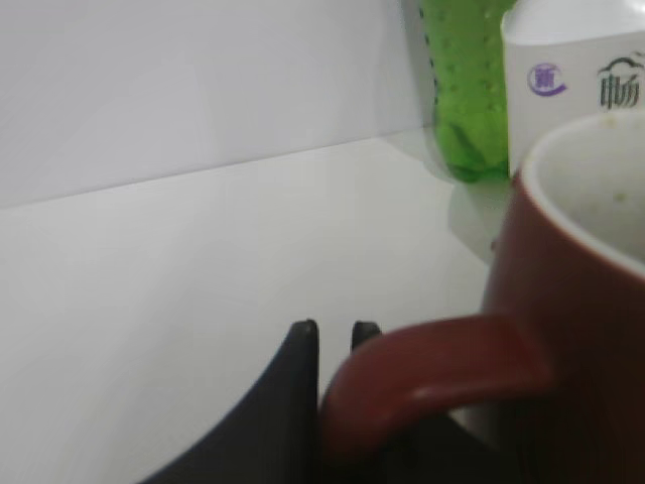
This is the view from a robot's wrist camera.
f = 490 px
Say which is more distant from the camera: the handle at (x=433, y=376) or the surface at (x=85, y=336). The surface at (x=85, y=336)
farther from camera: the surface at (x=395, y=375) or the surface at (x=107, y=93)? The surface at (x=107, y=93)
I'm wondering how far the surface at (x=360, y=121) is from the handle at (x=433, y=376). ~284 millimeters
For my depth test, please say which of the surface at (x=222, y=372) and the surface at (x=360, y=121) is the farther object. The surface at (x=360, y=121)
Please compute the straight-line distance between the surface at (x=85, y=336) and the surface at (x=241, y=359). ~86 millimeters
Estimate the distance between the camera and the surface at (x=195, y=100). ~336 millimeters
